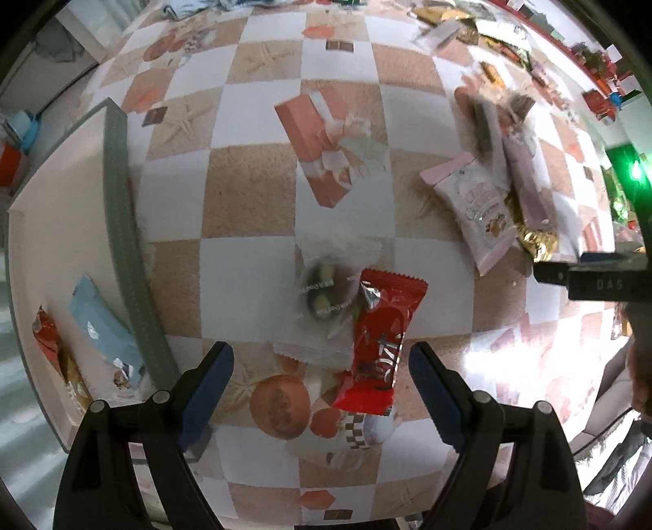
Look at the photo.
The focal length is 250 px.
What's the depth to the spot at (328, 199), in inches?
Approximately 8.4in
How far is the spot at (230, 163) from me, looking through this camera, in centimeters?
Approximately 21.0cm
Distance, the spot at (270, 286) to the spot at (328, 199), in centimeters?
Approximately 9.1cm
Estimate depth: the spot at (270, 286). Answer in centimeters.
Approximately 21.2cm
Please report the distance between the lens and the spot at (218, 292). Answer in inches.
Approximately 8.3in
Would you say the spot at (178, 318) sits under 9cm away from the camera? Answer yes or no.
No
